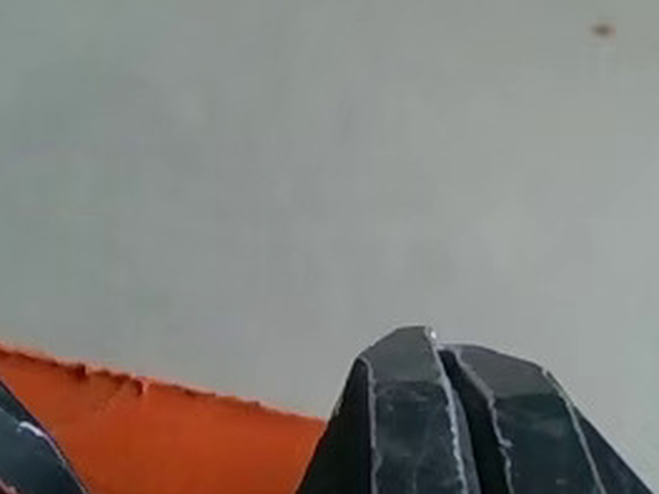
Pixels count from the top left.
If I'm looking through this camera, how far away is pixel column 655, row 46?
~17.0 centimetres

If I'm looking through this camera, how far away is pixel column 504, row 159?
~15.1 centimetres

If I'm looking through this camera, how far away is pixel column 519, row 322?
~13.0 centimetres

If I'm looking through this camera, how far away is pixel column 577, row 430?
~7.5 centimetres

